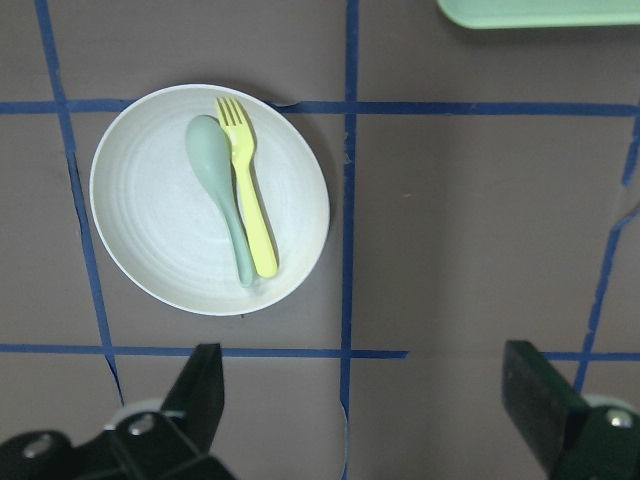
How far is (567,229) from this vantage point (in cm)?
42.1

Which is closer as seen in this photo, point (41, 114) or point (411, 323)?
point (41, 114)

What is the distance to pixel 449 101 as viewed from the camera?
38.3 cm

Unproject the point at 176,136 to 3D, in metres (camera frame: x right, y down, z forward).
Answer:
(-0.127, -0.085, 0.392)

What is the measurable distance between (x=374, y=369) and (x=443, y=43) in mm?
310

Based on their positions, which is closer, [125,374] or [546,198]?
[546,198]

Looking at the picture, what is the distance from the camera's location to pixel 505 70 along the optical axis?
37.4 centimetres

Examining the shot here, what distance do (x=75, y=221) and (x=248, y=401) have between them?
0.811ft

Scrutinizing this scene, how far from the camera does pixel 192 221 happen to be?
42.0cm

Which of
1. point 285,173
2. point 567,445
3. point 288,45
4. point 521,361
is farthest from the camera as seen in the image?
point 285,173

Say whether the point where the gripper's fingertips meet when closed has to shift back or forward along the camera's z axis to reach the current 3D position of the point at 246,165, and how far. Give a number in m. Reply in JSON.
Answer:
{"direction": "forward", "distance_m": 0.233}

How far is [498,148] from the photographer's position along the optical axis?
1.299ft

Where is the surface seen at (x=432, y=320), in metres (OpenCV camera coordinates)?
(0.101, 0.080, 0.456)

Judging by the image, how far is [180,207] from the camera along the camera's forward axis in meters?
0.415

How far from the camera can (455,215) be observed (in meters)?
0.418

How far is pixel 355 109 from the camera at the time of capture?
0.387 metres

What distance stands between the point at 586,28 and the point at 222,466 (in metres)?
0.411

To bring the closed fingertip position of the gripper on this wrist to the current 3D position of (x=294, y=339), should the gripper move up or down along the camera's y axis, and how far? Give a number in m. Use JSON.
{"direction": "down", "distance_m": 0.062}

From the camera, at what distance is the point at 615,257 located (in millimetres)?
430

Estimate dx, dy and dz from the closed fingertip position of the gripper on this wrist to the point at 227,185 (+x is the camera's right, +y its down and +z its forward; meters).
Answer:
(-0.096, -0.083, 0.235)

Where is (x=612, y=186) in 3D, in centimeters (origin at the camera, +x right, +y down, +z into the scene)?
(24.8, -4.5, 40.6)

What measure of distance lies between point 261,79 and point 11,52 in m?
0.202

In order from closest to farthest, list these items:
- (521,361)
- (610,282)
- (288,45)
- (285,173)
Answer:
(521,361) < (288,45) < (285,173) < (610,282)

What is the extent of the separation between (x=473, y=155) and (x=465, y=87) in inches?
2.23

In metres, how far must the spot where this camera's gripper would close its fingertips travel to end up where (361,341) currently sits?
0.313

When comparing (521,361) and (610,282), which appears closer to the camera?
(521,361)

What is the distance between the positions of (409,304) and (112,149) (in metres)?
0.296
